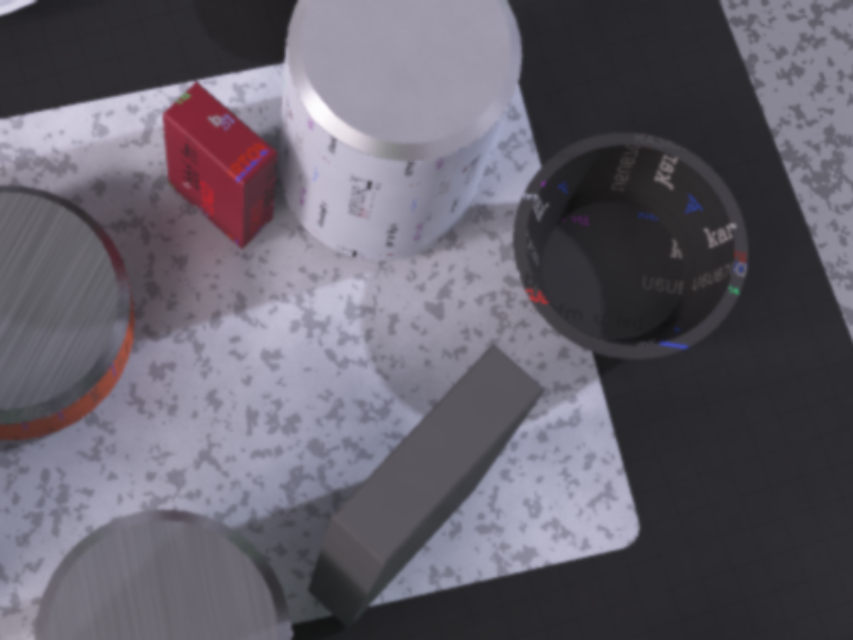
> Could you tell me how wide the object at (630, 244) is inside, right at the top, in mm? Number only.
74
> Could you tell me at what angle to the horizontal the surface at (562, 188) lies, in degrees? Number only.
70
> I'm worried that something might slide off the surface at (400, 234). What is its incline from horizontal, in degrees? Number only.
90
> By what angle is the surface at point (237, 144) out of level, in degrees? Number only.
0
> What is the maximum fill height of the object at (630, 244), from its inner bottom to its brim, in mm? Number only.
30
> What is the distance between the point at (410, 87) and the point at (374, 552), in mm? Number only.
159
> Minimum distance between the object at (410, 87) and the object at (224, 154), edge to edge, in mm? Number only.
7
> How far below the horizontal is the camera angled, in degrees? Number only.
73
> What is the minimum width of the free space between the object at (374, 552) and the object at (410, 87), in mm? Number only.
73
